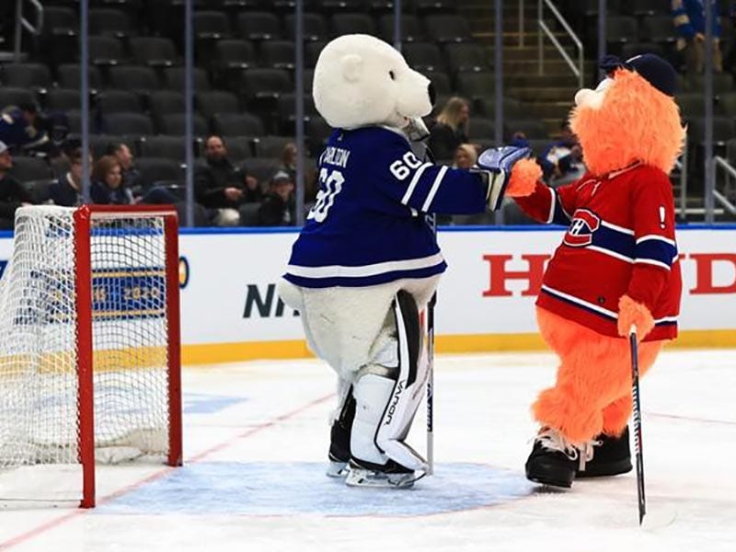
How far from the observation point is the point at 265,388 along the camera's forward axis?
48.5ft

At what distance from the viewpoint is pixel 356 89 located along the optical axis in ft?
30.5

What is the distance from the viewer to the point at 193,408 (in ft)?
43.9

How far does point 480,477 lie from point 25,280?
1.57m

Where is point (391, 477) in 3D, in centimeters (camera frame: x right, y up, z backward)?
(7, -61, -929)

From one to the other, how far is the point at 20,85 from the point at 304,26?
232cm

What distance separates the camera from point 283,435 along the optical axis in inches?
461

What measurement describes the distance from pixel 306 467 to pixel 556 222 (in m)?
1.20

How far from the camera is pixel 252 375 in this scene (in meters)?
15.8

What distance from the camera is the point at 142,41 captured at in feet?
68.4

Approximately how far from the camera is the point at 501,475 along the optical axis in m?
9.86

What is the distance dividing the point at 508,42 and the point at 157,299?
432 inches

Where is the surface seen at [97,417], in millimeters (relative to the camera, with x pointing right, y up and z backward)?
(-946, -493, -10774)

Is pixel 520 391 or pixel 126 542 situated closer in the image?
pixel 126 542

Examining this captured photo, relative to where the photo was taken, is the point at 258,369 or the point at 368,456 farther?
the point at 258,369

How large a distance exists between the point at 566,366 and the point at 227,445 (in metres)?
2.34

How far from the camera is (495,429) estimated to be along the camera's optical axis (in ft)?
39.4

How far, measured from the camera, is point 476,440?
37.5 feet

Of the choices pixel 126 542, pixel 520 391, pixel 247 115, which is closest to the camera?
pixel 126 542

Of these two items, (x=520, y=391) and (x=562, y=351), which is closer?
(x=562, y=351)

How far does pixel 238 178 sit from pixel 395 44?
1229mm

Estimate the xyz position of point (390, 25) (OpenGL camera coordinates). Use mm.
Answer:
(152, 1695, -20871)

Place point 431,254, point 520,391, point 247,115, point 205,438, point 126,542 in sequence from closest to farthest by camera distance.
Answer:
point 126,542 < point 431,254 < point 205,438 < point 520,391 < point 247,115
